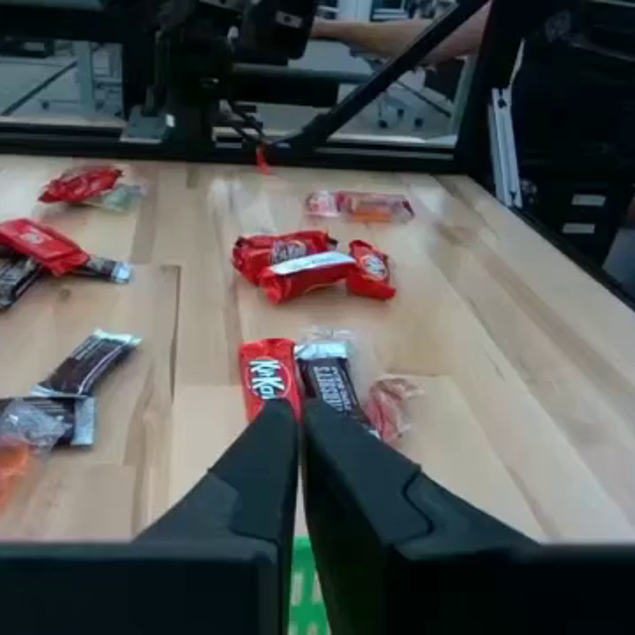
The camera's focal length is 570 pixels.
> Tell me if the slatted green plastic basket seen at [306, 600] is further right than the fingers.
yes
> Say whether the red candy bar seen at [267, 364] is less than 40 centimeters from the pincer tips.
yes
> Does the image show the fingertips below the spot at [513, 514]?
no
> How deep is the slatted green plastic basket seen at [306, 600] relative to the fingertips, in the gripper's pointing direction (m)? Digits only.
0.08
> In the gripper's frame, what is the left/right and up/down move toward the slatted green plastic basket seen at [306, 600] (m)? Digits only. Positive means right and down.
(0.01, 0.12)
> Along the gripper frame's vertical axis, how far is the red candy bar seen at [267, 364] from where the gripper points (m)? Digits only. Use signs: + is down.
0.08
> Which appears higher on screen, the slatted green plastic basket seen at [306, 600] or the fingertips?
the fingertips
